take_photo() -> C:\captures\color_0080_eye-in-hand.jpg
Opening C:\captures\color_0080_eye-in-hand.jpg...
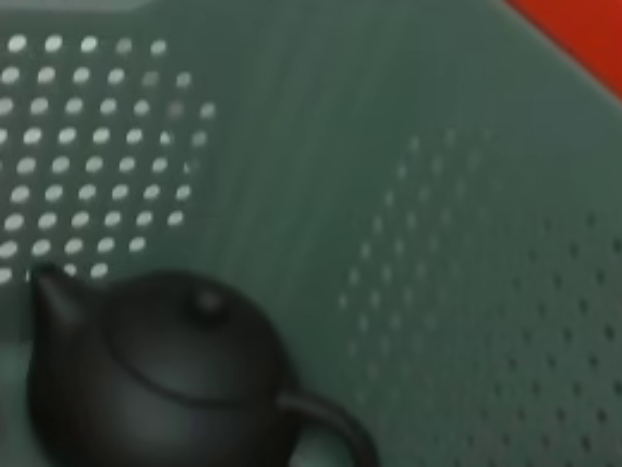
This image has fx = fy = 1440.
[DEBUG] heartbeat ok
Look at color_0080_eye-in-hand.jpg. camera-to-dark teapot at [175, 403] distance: 0.398 m
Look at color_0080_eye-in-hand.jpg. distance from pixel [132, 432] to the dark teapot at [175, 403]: 0.014 m
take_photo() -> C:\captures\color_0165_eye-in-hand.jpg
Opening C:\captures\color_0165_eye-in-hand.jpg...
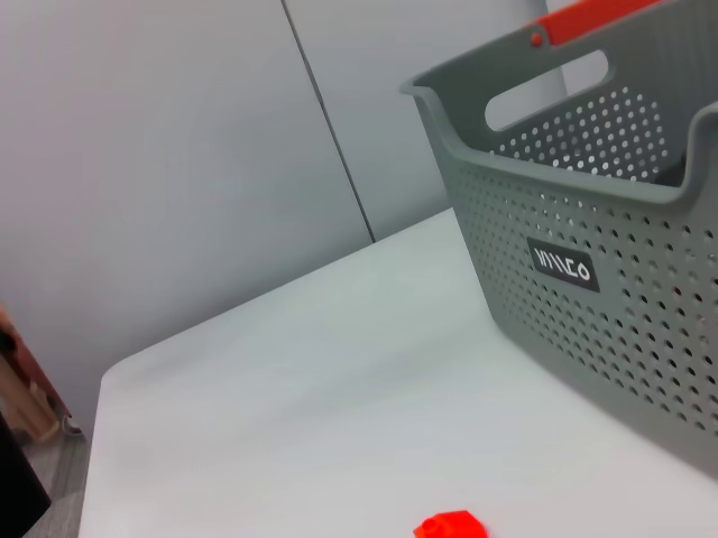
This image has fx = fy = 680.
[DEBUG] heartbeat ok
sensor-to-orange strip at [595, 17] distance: 0.506 m
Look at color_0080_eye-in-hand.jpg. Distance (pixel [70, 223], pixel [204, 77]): 0.059 m
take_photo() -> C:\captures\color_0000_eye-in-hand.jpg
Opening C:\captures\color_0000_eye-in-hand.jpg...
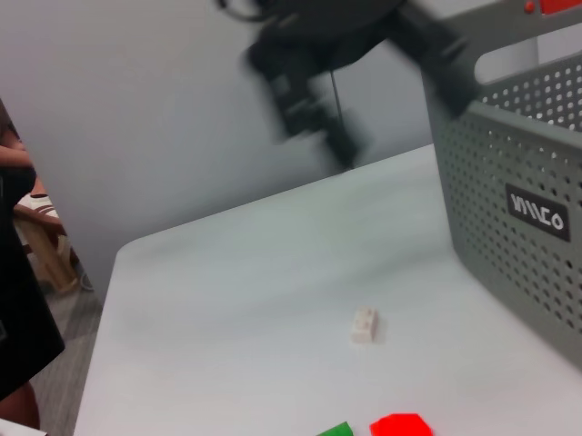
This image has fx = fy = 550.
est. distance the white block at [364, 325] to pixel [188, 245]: 0.295 m
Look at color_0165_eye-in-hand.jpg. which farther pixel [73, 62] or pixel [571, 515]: pixel [73, 62]
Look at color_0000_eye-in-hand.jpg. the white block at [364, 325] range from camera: 0.430 m
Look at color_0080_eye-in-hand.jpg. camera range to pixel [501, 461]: 0.386 m
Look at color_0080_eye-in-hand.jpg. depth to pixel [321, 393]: 0.449 m
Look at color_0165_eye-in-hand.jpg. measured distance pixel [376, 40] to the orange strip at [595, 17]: 0.290 m
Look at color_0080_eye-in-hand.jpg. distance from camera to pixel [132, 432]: 0.394 m
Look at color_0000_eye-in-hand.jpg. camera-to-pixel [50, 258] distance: 2.427 m
